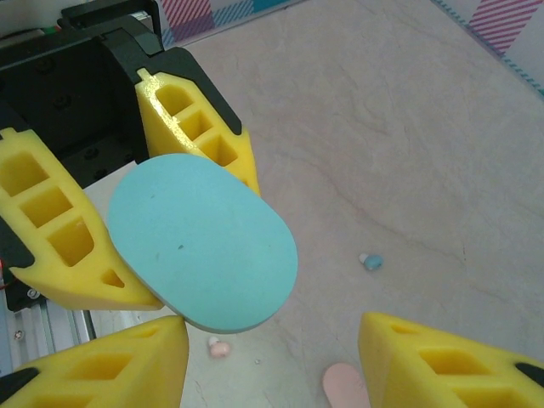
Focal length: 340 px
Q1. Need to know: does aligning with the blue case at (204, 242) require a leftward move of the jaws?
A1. yes

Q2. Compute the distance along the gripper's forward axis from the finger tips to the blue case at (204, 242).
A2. approximately 0.009 meters

